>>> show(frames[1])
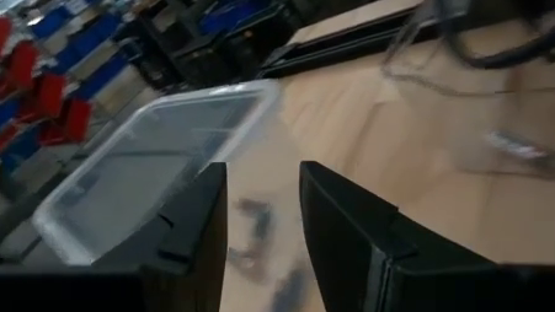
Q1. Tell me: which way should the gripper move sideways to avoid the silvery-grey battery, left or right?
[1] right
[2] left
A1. 2

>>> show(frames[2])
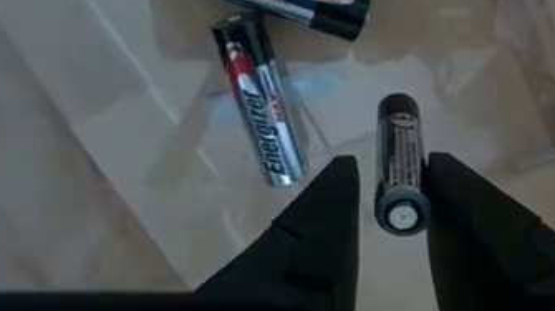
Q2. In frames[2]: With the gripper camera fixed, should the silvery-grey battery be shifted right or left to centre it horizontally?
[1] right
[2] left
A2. 2

